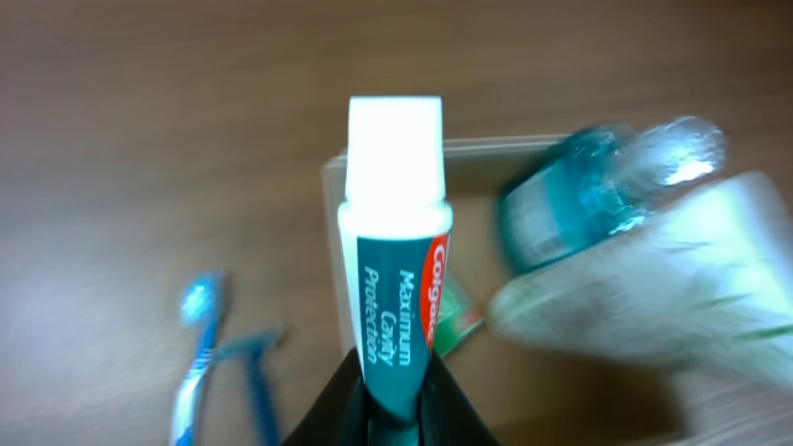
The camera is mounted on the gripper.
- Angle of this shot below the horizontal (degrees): 75
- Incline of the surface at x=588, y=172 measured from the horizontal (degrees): 52
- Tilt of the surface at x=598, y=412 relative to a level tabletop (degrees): 1
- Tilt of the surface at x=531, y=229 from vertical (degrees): 8
